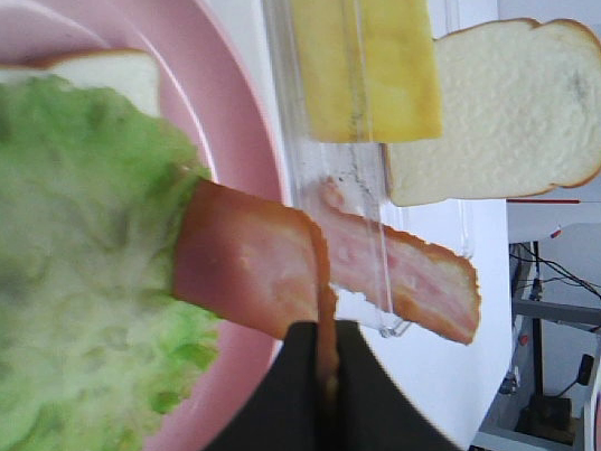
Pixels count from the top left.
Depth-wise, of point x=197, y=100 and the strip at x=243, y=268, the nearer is the strip at x=243, y=268.
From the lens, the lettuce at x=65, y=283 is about 0.155m away.
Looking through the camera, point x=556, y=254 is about 3.337m away.
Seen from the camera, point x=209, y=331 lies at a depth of 0.201m.
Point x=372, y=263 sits 0.267m from the camera.
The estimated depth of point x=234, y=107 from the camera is 0.207m.
